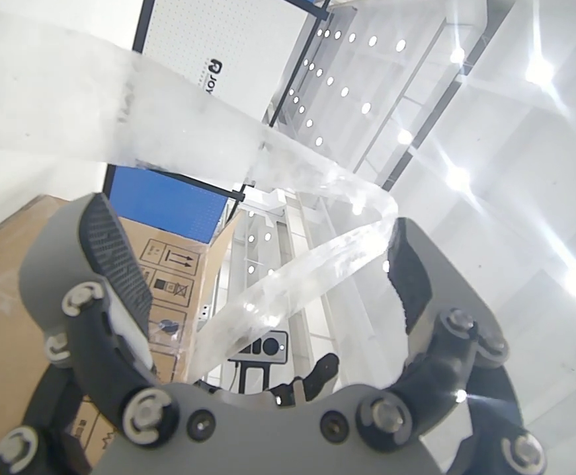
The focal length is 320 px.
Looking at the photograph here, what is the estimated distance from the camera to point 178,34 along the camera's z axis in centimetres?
184.9

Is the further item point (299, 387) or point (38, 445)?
point (299, 387)

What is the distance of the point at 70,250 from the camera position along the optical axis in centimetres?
8.5

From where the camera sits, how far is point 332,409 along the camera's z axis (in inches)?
2.77

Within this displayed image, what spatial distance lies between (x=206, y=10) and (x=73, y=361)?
7.524ft

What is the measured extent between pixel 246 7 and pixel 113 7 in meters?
1.992

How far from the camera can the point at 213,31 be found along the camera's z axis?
1865 mm

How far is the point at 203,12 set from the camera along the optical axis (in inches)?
70.69

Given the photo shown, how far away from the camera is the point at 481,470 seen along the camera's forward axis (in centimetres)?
7.1

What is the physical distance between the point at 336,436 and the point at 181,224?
277.0 cm

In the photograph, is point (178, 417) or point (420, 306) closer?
point (178, 417)

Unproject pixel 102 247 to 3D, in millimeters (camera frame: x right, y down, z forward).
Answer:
(-57, 3, 94)

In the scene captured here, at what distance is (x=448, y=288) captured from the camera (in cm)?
9.4

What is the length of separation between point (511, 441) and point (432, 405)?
0.019 meters

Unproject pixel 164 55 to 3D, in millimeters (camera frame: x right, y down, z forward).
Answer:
(-817, -1206, 1912)

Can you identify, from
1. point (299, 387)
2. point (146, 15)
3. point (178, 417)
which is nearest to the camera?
point (178, 417)

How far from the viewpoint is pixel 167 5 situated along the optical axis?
1.751 m

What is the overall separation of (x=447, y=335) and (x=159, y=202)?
2.707 metres

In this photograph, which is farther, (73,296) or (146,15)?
(146,15)

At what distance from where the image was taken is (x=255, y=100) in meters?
2.151

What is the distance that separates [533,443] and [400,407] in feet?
0.101

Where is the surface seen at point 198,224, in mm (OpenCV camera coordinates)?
(-767, -113, 2697)

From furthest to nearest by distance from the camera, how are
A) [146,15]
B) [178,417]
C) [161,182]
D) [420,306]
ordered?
[161,182]
[146,15]
[420,306]
[178,417]
